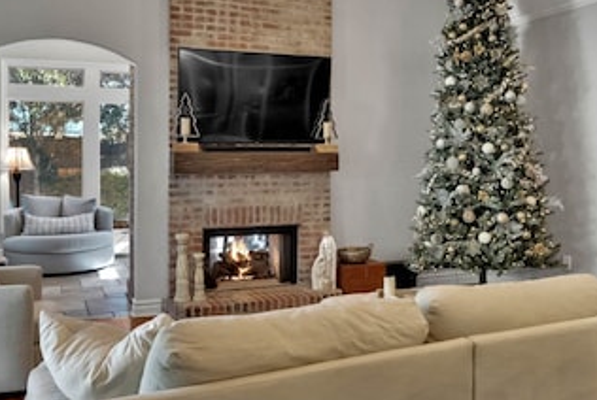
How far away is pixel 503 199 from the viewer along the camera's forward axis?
566 cm

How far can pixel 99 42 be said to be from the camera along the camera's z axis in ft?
18.7

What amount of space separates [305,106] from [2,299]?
3.32m

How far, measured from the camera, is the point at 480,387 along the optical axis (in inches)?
83.8

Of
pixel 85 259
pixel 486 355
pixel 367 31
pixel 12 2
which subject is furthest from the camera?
pixel 85 259

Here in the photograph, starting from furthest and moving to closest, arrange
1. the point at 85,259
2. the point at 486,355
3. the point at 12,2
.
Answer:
the point at 85,259 > the point at 12,2 > the point at 486,355

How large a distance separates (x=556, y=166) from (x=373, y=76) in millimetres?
2025

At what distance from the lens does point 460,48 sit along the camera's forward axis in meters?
5.77

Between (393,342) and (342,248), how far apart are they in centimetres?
449

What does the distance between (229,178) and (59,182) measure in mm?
4590

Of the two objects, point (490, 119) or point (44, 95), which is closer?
point (490, 119)

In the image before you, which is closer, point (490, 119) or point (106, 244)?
point (490, 119)

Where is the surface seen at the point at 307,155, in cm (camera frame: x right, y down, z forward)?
(9, -42, 620)

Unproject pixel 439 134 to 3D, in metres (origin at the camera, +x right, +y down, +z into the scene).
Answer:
(1.28, -0.60, 5.93)

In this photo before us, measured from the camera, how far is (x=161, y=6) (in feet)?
19.2

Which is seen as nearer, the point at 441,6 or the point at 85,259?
the point at 441,6

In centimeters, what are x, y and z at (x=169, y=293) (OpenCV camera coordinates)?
(-112, 81, 591)

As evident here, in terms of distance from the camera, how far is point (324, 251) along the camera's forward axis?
6.11m

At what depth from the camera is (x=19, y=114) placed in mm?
9517

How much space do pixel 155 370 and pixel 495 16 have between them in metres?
4.90

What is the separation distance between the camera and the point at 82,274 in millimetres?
8149

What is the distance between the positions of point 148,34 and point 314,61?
1.55 metres

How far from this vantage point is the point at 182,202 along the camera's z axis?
5959 millimetres
